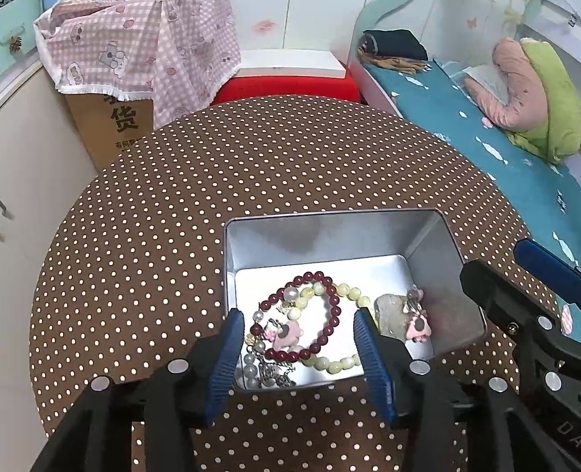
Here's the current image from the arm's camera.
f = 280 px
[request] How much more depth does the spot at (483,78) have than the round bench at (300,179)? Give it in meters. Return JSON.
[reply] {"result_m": 0.735}
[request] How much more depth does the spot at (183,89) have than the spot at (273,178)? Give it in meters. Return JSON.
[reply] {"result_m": 0.425}
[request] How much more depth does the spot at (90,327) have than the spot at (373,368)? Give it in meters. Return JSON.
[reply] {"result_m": 0.090}
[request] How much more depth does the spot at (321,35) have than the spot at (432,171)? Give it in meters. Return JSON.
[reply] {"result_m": 0.925}
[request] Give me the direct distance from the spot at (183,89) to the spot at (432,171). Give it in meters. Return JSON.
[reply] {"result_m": 0.720}
